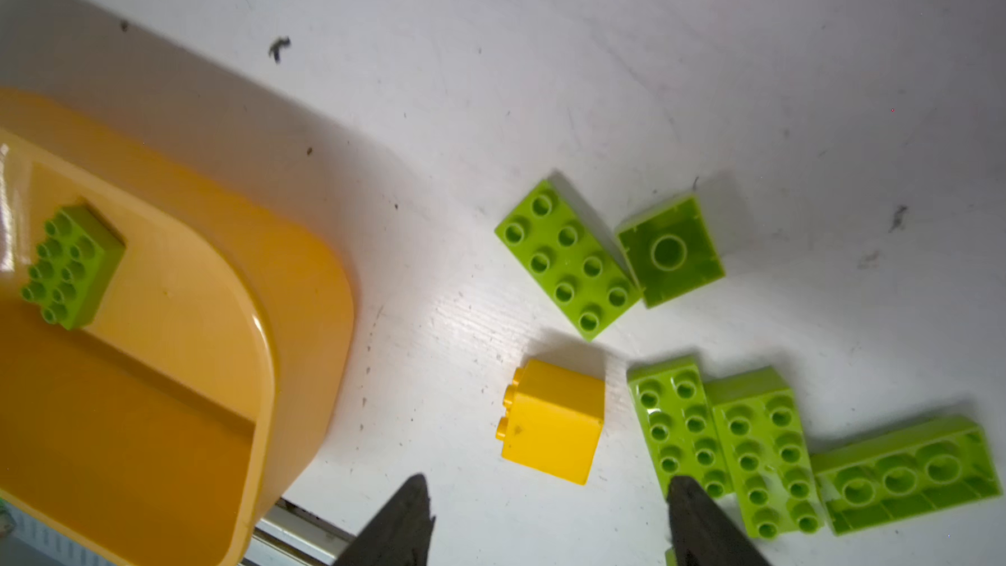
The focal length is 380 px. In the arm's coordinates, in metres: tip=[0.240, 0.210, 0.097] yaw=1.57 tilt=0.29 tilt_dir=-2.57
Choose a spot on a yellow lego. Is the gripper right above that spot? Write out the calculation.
Yellow lego: pixel (555, 400)
Spot straight below the gripper: (570, 348)
Error right in the image: about -0.004 m
Error up in the image: about -0.010 m
Image right, in the arm's axes = (cos(yaw), sin(yaw)) = (cos(1.57), sin(1.57)) = (0.001, 1.000)
Image up, in the arm's axes = (-sin(yaw), cos(yaw)) = (-1.000, 0.001)
Move = error right * image right + error up * image up = -0.004 * (0.001, 1.000) + (-0.010) * (-1.000, 0.001) = (0.010, -0.004) m
Target = tip + move = (0.240, 0.210) + (0.010, -0.004) = (0.250, 0.206) m
Length of the move = sqrt(0.010^2 + (-0.004)^2) = 0.011 m
Lined up (within 0.02 m)? 0.011 < 0.02, so yes
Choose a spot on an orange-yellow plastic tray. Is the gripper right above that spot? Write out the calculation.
Orange-yellow plastic tray: pixel (166, 412)
Spot straight below the gripper: (570, 348)
Error right in the image: about -0.232 m
Error up in the image: about -0.047 m
Image right, in the arm's axes = (cos(yaw), sin(yaw)) = (cos(1.57), sin(1.57)) = (0.001, 1.000)
Image up, in the arm's axes = (-sin(yaw), cos(yaw)) = (-1.000, 0.001)
Move = error right * image right + error up * image up = -0.232 * (0.001, 1.000) + (-0.047) * (-1.000, 0.001) = (0.047, -0.232) m
Target = tip + move = (0.240, 0.210) + (0.047, -0.232) = (0.287, -0.022) m
Length of the move = sqrt(0.047^2 + (-0.232)^2) = 0.237 m
Lined up (within 0.02 m)? 0.237 >= 0.02, so no
